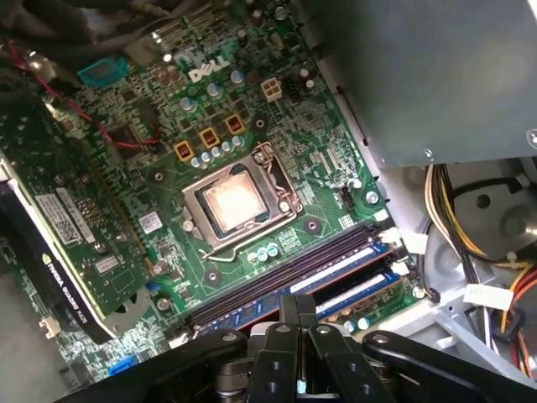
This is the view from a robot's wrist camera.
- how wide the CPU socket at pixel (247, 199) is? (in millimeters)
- about 69 millimeters
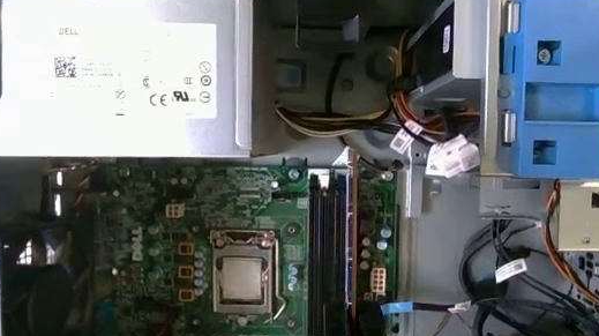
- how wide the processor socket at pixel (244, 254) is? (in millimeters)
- about 47 millimeters
